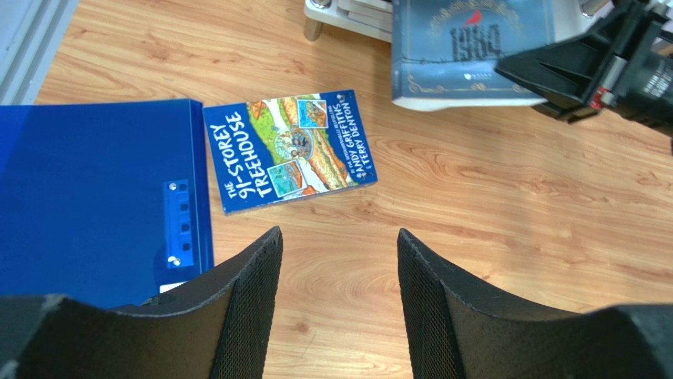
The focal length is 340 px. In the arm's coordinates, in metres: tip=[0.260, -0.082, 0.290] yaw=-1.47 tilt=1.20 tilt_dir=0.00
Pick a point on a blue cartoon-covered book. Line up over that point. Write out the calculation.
Blue cartoon-covered book: at (288, 150)
Spot straight below the gripper: (279, 278)
Offset right in the image ≈ -0.002 m
Offset up in the image ≈ 0.153 m
Image right, in the arm's axes = (cos(yaw), sin(yaw)) = (cos(-1.47), sin(-1.47)) = (0.101, -0.995)
Image up, in the arm's axes = (-sin(yaw), cos(yaw)) = (0.995, 0.101)
Move = offset right × image right + offset up × image up = -0.002 × (0.101, -0.995) + 0.153 × (0.995, 0.101) = (0.152, 0.017) m
New position = tip + move = (0.260, -0.082) + (0.152, 0.017) = (0.412, -0.065) m
Length of the move = √(0.152² + 0.017²) = 0.153 m
Lined up before the move (within 0.02 m)? 0.153 ≥ 0.02, so no
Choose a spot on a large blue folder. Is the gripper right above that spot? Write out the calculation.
Large blue folder: at (87, 197)
Spot straight below the gripper: (279, 278)
Offset right in the image ≈ -0.215 m
Offset up in the image ≈ 0.078 m
Image right, in the arm's axes = (cos(yaw), sin(yaw)) = (cos(-1.47), sin(-1.47)) = (0.101, -0.995)
Image up, in the arm's axes = (-sin(yaw), cos(yaw)) = (0.995, 0.101)
Move = offset right × image right + offset up × image up = -0.215 × (0.101, -0.995) + 0.078 × (0.995, 0.101) = (0.056, 0.222) m
New position = tip + move = (0.260, -0.082) + (0.056, 0.222) = (0.316, 0.140) m
Length of the move = √(0.056² + 0.222²) = 0.229 m
Lined up (within 0.02 m)? 0.229 ≥ 0.02, so no
